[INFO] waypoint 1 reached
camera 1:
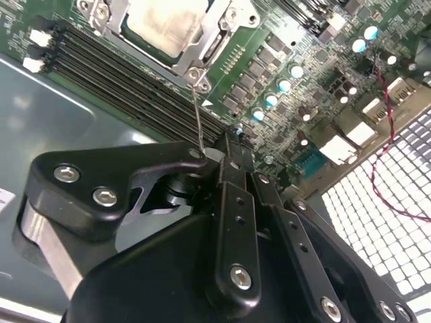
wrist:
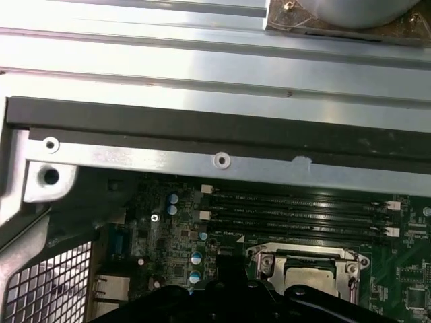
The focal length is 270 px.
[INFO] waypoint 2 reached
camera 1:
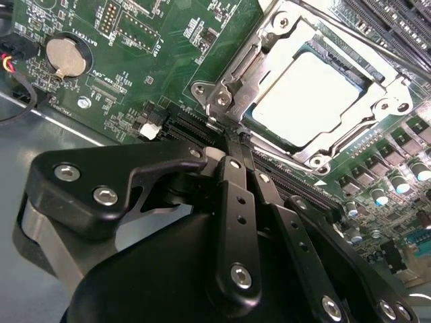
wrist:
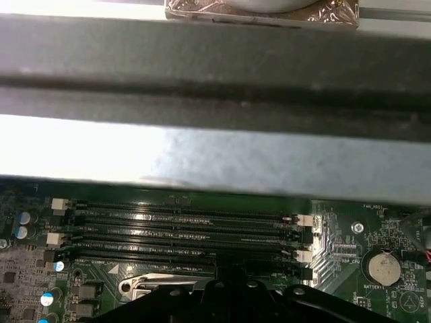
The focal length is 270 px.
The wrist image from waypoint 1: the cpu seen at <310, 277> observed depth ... 0.211 m
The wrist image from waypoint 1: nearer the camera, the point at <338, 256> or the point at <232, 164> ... The point at <232, 164>
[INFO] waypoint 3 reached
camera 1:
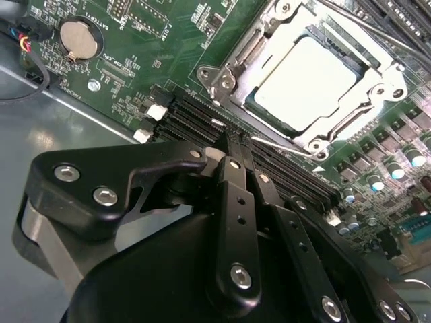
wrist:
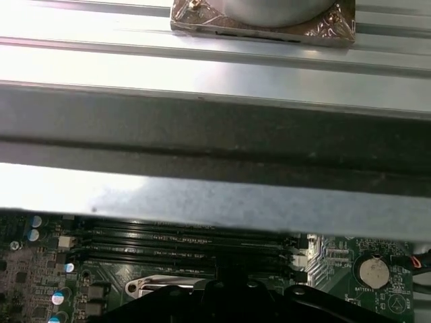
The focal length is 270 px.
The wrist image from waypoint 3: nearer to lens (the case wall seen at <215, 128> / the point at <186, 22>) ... The case wall seen at <215, 128>
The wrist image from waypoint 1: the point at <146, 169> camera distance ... 0.076 m
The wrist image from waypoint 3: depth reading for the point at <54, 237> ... 0.181 m
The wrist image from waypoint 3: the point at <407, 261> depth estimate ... 0.182 m
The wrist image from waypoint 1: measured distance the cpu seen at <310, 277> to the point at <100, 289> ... 0.160 m
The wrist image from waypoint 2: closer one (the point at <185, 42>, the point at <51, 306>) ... The point at <185, 42>
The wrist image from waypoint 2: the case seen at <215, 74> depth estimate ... 0.028 m
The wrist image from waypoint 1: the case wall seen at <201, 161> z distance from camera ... 0.076 m
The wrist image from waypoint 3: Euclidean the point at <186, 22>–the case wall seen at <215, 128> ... 0.221 m
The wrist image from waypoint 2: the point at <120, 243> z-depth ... 0.170 m
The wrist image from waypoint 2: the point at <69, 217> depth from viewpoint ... 0.164 m
